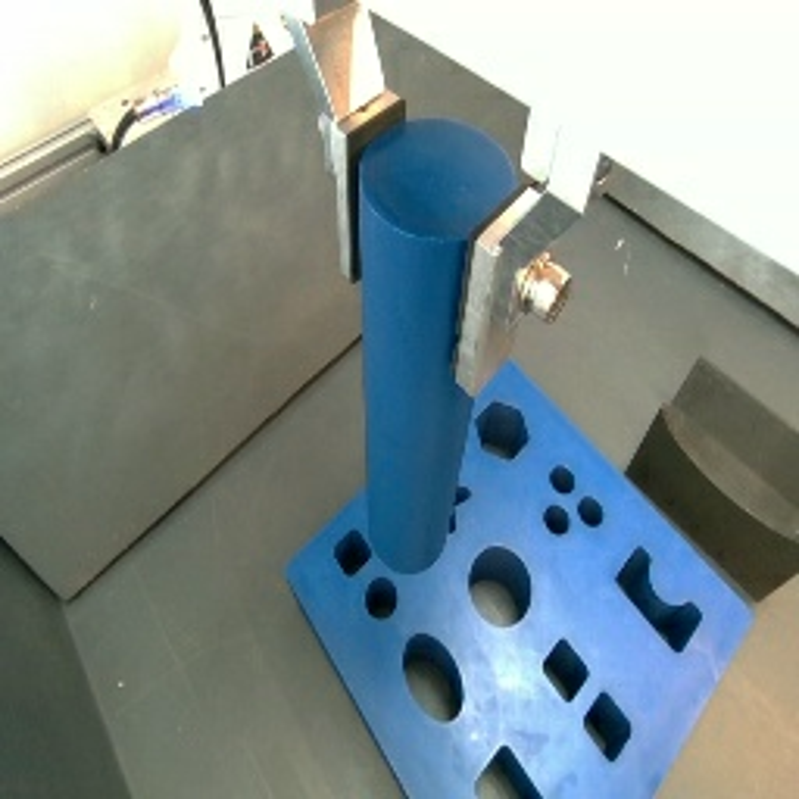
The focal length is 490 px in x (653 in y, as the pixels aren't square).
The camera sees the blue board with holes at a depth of 31.2 centimetres.
